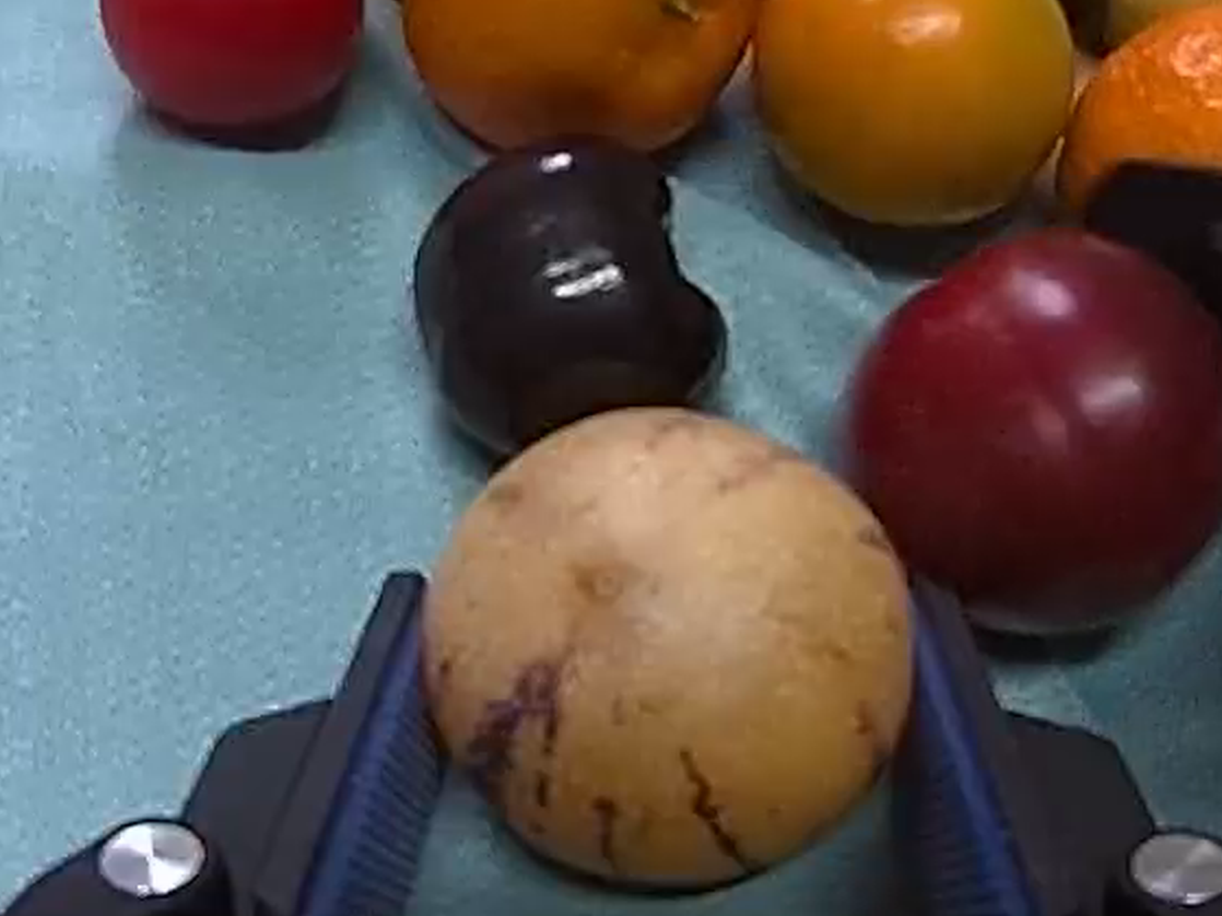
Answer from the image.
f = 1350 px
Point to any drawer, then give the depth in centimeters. This photo doesn't show any drawer.
